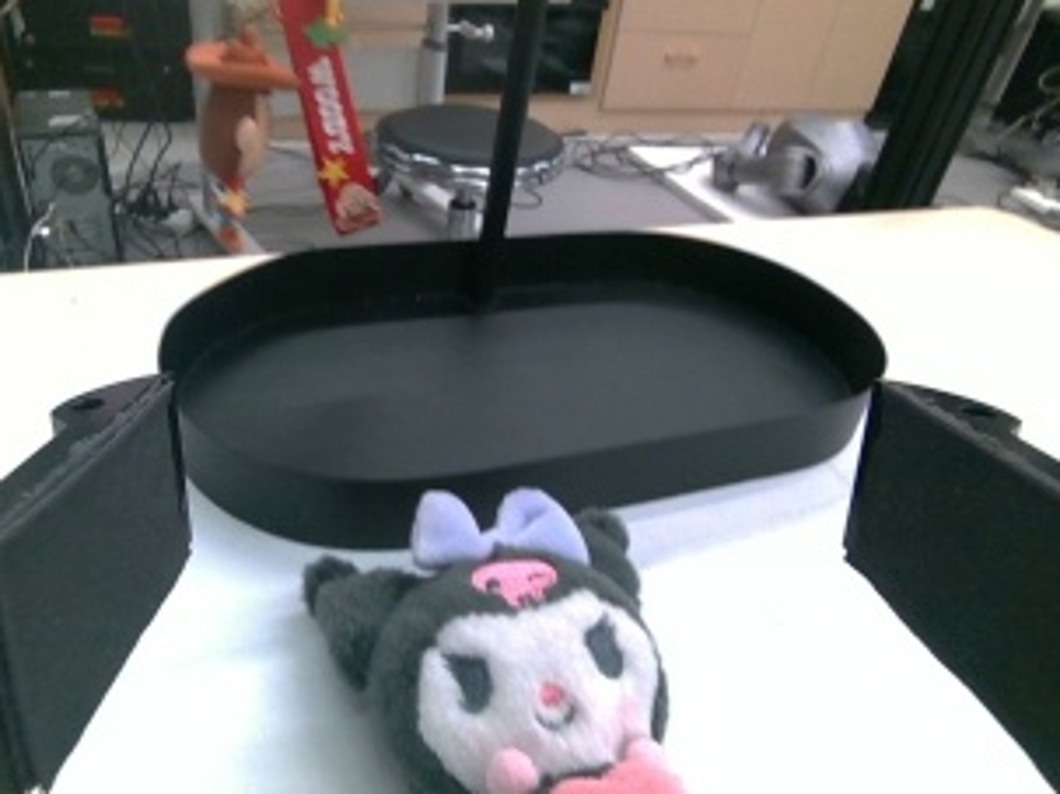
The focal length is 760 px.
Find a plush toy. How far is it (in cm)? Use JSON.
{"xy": [495, 645], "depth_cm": 15.0}
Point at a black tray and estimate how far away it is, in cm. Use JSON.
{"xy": [617, 365], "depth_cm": 33.7}
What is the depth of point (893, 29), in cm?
306.2
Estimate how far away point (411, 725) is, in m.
0.149
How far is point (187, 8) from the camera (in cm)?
241.1
